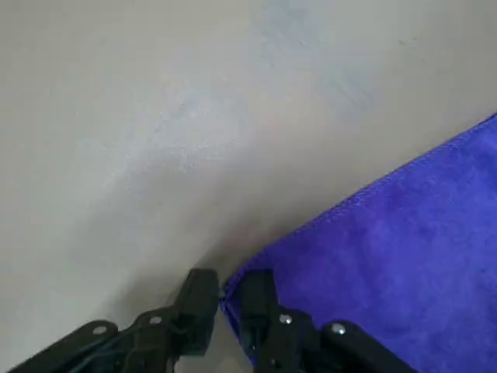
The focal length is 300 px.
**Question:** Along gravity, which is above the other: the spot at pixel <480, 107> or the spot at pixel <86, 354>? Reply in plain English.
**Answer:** The spot at pixel <86, 354> is higher.

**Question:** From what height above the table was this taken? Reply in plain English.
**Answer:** It's 17.2 cm up.

